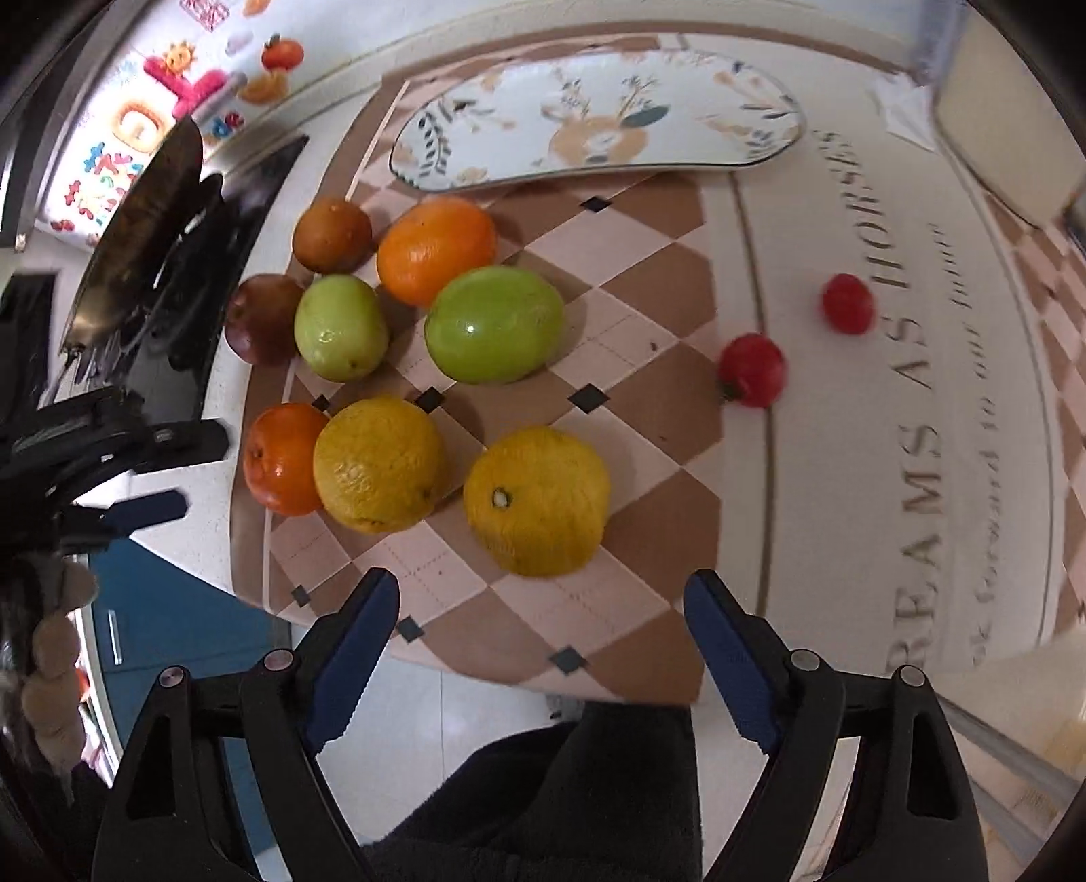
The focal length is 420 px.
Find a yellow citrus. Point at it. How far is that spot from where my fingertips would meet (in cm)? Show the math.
Where the fingertips would meet: at (543, 576), depth ≈ 12.9 cm
Yellow citrus: at (537, 499), depth ≈ 14.0 cm
Ahead = object depth - fingertip depth = 14.0 - 12.9 = 1.1 cm
Right of the fingertips ≈ -0.2 cm
Down from the fingertips ≈ -2.4 cm
Straight-line distance = √(ahead² + right² + down²) = √(1.1² + (-0.2)² + (-2.4)²) = 2.6 cm
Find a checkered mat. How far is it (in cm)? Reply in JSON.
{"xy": [632, 421], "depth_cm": 18.7}
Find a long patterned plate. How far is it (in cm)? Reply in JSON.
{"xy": [598, 116], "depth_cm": 21.5}
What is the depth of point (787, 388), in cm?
17.0
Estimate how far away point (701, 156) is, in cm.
18.7
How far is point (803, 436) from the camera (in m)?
0.165
